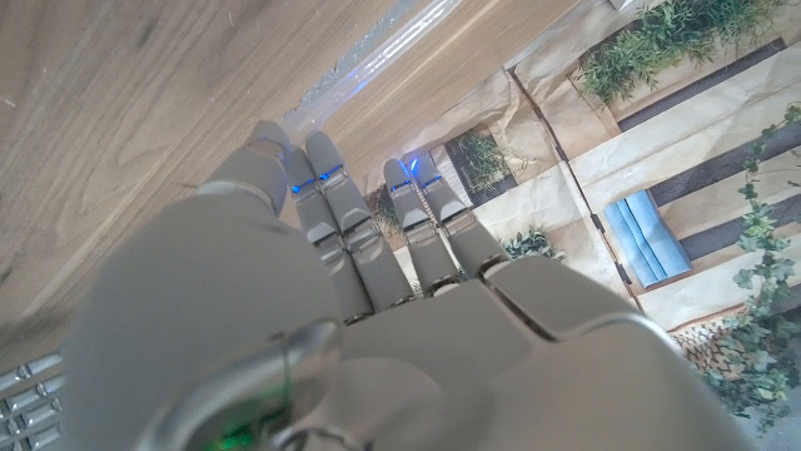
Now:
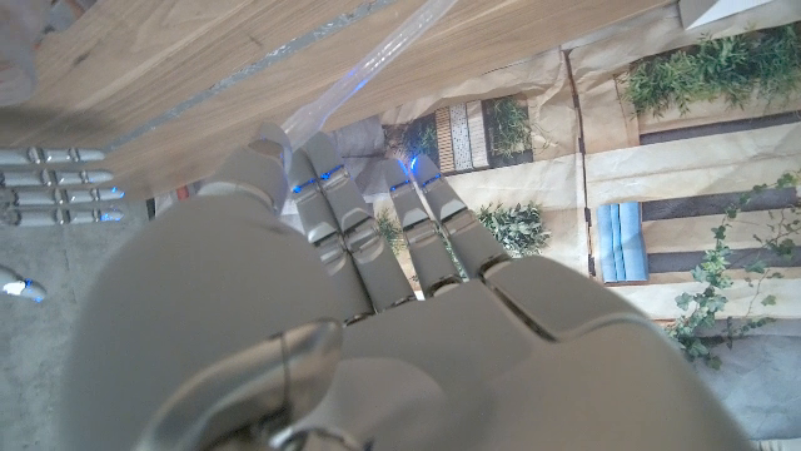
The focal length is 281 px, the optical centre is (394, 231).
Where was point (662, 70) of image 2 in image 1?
[613, 54]
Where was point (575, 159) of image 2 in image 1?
[560, 169]
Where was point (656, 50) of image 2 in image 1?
[599, 38]
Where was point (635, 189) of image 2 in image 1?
[635, 178]
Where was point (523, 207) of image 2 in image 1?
[525, 234]
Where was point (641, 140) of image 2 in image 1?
[621, 127]
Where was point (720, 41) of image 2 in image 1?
[659, 8]
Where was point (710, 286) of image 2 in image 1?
[766, 252]
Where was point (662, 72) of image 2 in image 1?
[614, 55]
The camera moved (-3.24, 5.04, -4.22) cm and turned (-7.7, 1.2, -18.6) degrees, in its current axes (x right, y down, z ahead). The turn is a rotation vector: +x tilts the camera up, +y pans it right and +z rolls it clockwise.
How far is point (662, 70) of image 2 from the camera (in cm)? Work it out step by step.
Same point in image 1: (613, 54)
Lens distortion: small, but non-square pixels can throw off triangulation
Depth ~ 42.7 cm
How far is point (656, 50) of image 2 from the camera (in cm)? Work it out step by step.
Same point in image 1: (599, 38)
Lens distortion: small, but non-square pixels can throw off triangulation
Depth ~ 43.1 cm
